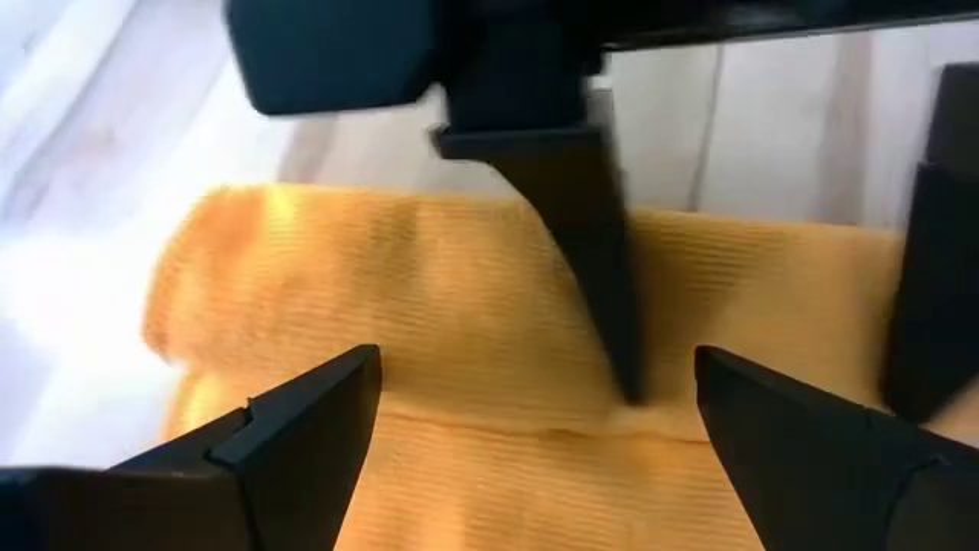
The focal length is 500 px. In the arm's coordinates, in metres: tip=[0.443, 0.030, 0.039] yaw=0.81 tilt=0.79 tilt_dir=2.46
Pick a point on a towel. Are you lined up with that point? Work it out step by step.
Towel: pixel (514, 464)
Going straight down, the gripper lands at: (539, 377)
Gap right in the picture ≈ -0.007 m
Gap up in the picture ≈ -0.019 m
Picture right, in the arm's axes = (cos(yaw), sin(yaw)) = (cos(0.81), sin(0.81)) = (0.689, 0.724)
Picture up, in the arm's axes = (-sin(yaw), cos(yaw)) = (-0.724, 0.689)
Move = gap right * picture right + gap up * picture up = -0.007 * (0.689, 0.724) + (-0.019) * (-0.724, 0.689) = (0.009, -0.018) m
Target = tip + move = (0.443, 0.030) + (0.009, -0.018) = (0.452, 0.012) m
Length of the move = sqrt(0.009^2 + (-0.018)^2) = 0.02012 m
Lined up (within 0.02 m)? 0.02012 >= 0.02, so no
